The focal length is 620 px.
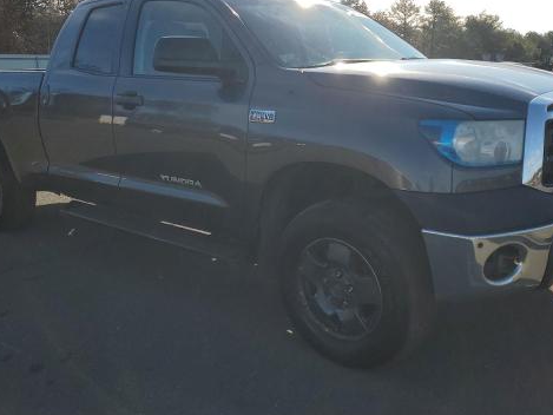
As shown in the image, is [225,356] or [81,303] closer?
[225,356]

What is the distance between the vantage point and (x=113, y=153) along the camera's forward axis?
4327 mm

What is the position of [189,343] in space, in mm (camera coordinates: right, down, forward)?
(-498, 775, 3574)

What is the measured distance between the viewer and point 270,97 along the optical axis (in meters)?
3.38

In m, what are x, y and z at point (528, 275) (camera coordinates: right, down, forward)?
(1.14, 0.31, 2.85)

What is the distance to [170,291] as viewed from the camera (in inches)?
171

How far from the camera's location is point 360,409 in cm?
293

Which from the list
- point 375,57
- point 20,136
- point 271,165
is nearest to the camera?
point 271,165

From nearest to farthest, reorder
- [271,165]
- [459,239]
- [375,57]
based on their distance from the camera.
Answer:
[459,239]
[271,165]
[375,57]

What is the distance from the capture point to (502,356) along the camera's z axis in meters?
3.40

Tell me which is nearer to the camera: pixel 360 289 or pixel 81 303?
pixel 360 289

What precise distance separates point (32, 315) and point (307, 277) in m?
1.82

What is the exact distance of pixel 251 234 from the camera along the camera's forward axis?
3.69 metres

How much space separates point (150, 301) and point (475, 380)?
2117mm

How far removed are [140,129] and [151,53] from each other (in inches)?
21.5

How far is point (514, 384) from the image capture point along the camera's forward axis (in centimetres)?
313

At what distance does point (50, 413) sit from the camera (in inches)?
114

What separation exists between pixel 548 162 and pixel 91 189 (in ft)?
10.4

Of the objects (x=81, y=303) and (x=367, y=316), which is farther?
(x=81, y=303)

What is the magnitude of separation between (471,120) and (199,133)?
1618 mm

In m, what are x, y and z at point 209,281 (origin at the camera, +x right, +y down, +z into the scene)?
(-0.49, 0.54, 4.55)

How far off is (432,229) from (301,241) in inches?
29.6

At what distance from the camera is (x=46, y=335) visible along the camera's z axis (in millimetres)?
3670
